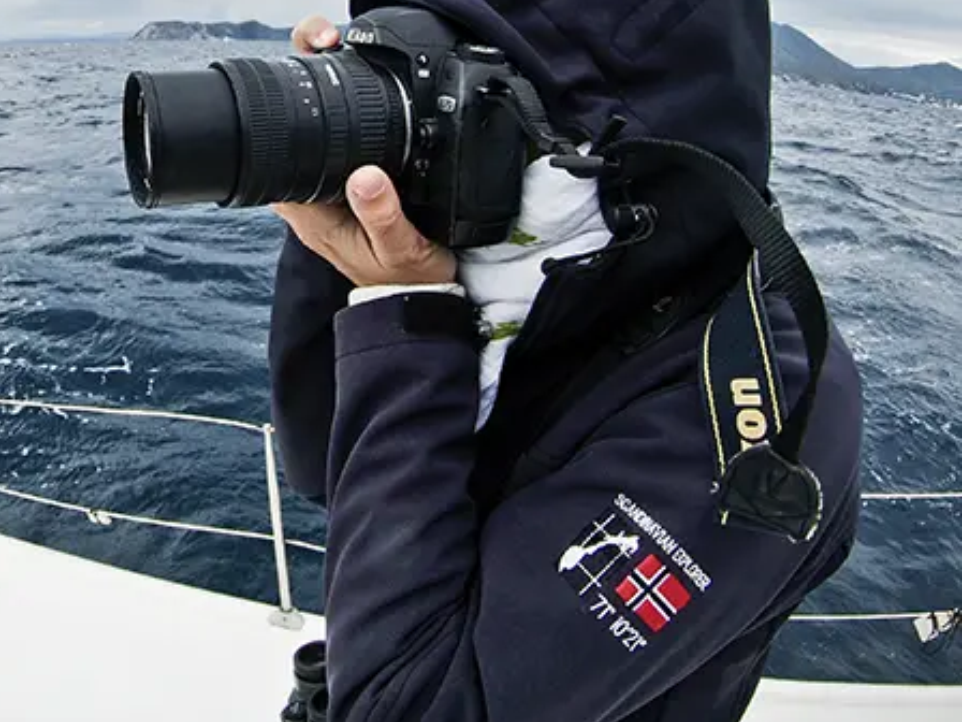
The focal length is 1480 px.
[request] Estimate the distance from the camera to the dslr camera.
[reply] 85.4 cm
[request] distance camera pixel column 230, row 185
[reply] 83.8 cm
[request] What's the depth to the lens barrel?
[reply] 83.3 cm
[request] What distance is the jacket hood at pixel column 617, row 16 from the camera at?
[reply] 80.2 cm
